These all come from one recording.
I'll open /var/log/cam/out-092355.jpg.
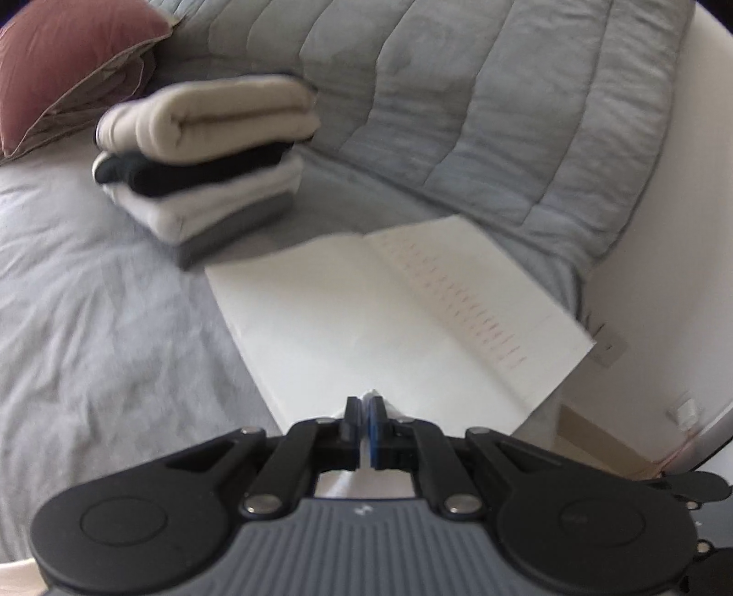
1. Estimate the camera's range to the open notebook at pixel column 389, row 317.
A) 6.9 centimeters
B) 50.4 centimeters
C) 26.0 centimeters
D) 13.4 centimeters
C) 26.0 centimeters
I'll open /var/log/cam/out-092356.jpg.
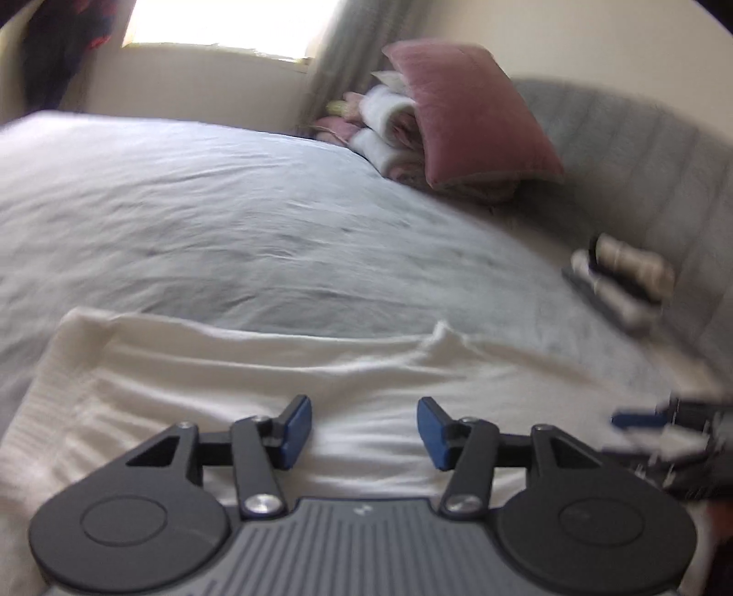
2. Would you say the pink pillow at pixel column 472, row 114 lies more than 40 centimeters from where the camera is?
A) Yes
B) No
A) Yes
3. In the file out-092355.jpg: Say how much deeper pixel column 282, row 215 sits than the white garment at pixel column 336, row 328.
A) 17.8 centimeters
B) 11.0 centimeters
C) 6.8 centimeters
B) 11.0 centimeters
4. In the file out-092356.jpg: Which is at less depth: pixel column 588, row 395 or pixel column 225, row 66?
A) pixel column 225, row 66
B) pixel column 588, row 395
B) pixel column 588, row 395
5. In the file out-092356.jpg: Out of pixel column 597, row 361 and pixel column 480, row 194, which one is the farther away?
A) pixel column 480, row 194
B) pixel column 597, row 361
A) pixel column 480, row 194
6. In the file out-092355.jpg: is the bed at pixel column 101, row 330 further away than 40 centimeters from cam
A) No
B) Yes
A) No
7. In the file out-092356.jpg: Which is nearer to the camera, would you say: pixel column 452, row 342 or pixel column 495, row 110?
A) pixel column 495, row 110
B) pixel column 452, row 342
B) pixel column 452, row 342
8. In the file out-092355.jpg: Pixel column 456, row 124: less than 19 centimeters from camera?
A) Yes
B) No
B) No
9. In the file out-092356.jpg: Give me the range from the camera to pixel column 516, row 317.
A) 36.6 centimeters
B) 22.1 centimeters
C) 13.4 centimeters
A) 36.6 centimeters
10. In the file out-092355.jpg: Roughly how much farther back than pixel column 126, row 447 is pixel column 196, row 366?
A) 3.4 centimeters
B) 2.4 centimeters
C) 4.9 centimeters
C) 4.9 centimeters
